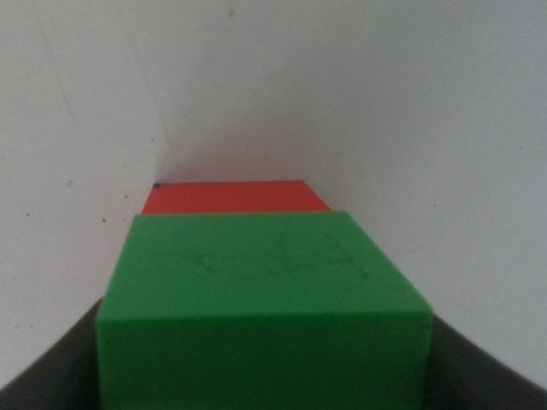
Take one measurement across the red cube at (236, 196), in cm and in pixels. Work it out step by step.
Actual size ≈ 5.4 cm
Edge pixels: (147, 199), (318, 195)
Size in the image = √((318 - 147)² + (199 - 195)²) = 171 px
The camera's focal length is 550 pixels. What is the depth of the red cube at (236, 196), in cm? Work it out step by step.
Distance = focal length · actual size / size in the image = 550 · 5.4 / 171 = 17.4 cm
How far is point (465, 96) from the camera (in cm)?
18.1
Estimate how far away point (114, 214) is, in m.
0.18
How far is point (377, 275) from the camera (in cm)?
10.3
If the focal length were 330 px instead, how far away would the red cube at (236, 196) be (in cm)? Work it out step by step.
Distance = focal length · actual size / size in the image = 330 · 5.4 / 171 = 10.4 cm
